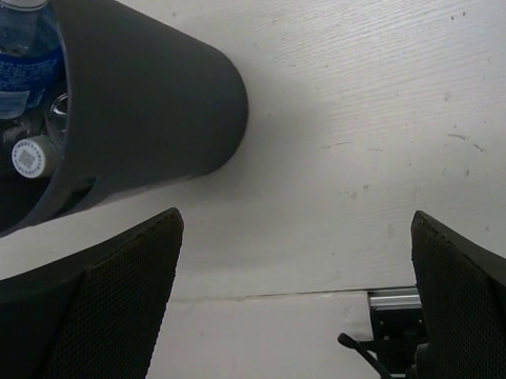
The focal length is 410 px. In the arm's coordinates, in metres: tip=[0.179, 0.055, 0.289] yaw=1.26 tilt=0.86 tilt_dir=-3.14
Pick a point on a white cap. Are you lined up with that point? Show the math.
White cap: pixel (35, 157)
Going straight down, the gripper lands at: (401, 171)
Offset right in the picture ≈ -0.238 m
Offset up in the picture ≈ 0.016 m
Picture right, in the arm's axes = (cos(yaw), sin(yaw)) = (cos(1.26), sin(1.26)) = (0.306, 0.952)
Picture up, in the arm's axes = (-sin(yaw), cos(yaw)) = (-0.952, 0.306)
Move = offset right × picture right + offset up × picture up = -0.238 × (0.306, 0.952) + 0.016 × (-0.952, 0.306) = (-0.088, -0.222) m
Target = tip + move = (0.179, 0.055) + (-0.088, -0.222) = (0.091, -0.167) m
Length of the move = √((-0.088)² + (-0.222)²) = 0.239 m
Lined up (within 0.02 m)? 0.239 ≥ 0.02, so no
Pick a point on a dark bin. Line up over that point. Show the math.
Dark bin: pixel (157, 116)
Going straight down, the gripper lands at: (401, 171)
Offset right in the picture ≈ -0.157 m
Offset up in the picture ≈ 0.046 m
Picture right, in the arm's axes = (cos(yaw), sin(yaw)) = (cos(1.26), sin(1.26)) = (0.306, 0.952)
Picture up, in the arm's axes = (-sin(yaw), cos(yaw)) = (-0.952, 0.306)
Move = offset right × picture right + offset up × picture up = -0.157 × (0.306, 0.952) + 0.046 × (-0.952, 0.306) = (-0.092, -0.135) m
Target = tip + move = (0.179, 0.055) + (-0.092, -0.135) = (0.087, -0.080) m
Length of the move = √((-0.092)² + (-0.135)²) = 0.163 m
Lined up already (within 0.02 m)? 0.163 ≥ 0.02, so no
